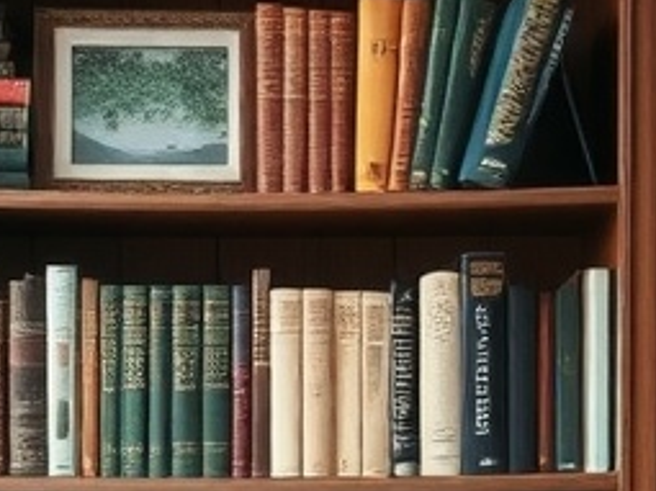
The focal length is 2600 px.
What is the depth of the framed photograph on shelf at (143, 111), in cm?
332.8
